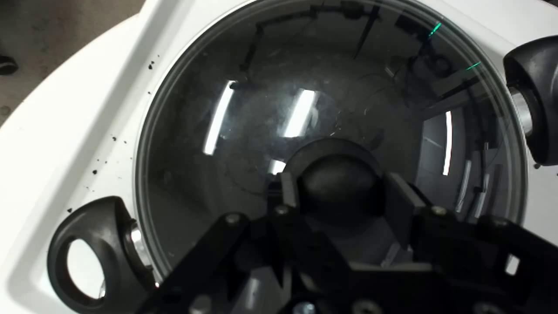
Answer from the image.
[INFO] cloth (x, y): not found
